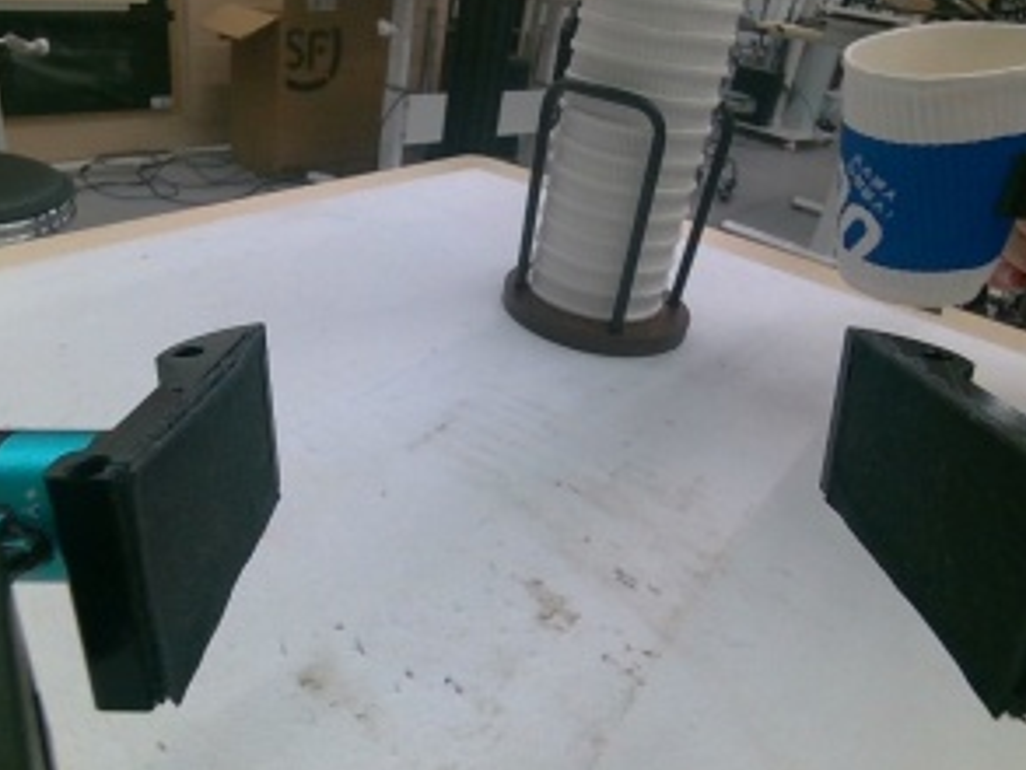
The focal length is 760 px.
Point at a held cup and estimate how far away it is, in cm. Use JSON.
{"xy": [950, 162], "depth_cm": 26.4}
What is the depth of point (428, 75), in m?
2.409
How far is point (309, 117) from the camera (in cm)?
257.1
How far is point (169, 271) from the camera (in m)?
0.412
